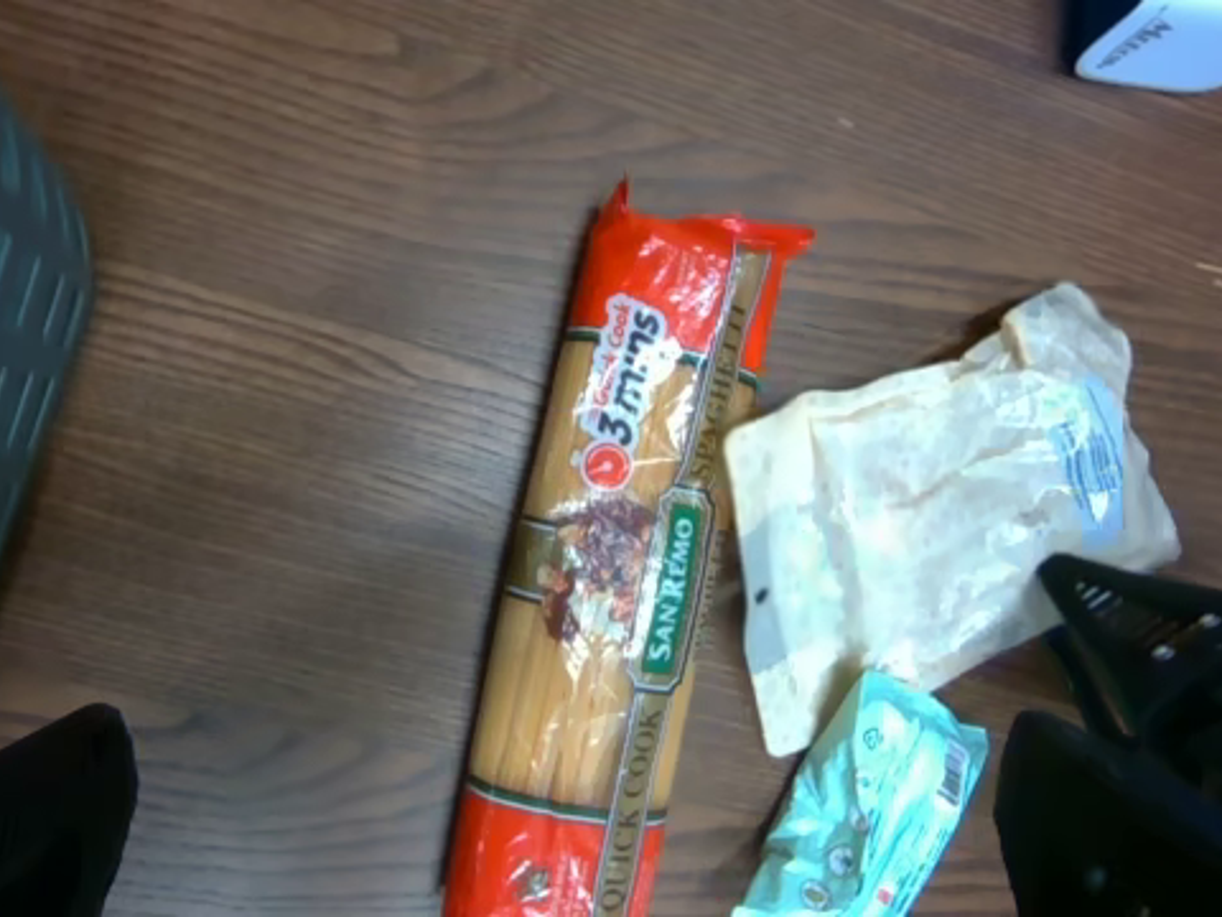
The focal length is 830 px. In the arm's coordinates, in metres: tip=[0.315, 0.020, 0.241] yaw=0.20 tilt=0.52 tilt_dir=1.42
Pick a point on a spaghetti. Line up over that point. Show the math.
Spaghetti: pixel (630, 538)
Where the gripper would land: (433, 559)
Error right in the image ≈ 0.074 m
Error up in the image ≈ 0.011 m
Image right, in the arm's axes = (cos(yaw), sin(yaw)) = (cos(0.20), sin(0.20)) = (0.980, 0.199)
Image up, in the arm's axes = (-sin(yaw), cos(yaw)) = (-0.199, 0.980)
Move = error right × image right + error up × image up = 0.074 × (0.980, 0.199) + 0.011 × (-0.199, 0.980) = (0.070, 0.026) m
Target = tip + move = (0.315, 0.020) + (0.070, 0.026) = (0.385, 0.046) m
Length of the move = √(0.070² + 0.026²) = 0.075 m
Lined up to begin with (within 0.02 m)? 0.075 ≥ 0.02, so no
